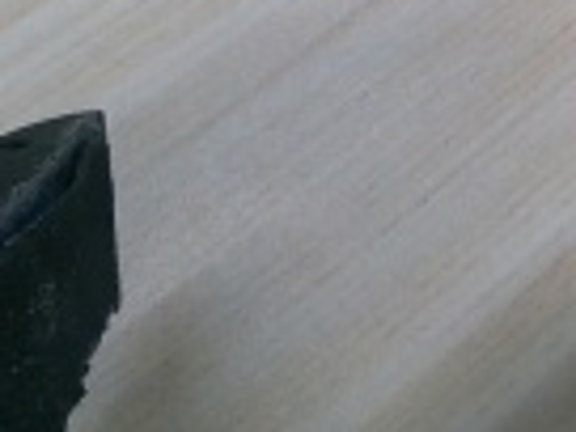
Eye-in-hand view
[request] At what distance from the camera does the spot at 57,74 appear? Use mm. Return JSON.
[reply] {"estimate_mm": 132}
[request] At what distance from the camera does the spot at 501,298 appear? Use mm. Return JSON.
[reply] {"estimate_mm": 119}
[request] At what distance from the camera does the spot at 146,108 appear? Use mm. Return JSON.
[reply] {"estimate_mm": 130}
[request] At what distance from the camera does the spot at 290,400 appear? Use mm. Return JSON.
[reply] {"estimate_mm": 116}
[request] At what distance from the camera does the spot at 446,57 appear? Use mm. Return JSON.
[reply] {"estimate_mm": 132}
[request] At what distance from the camera does the spot at 196,82 appear? Use mm. Return JSON.
[reply] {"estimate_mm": 131}
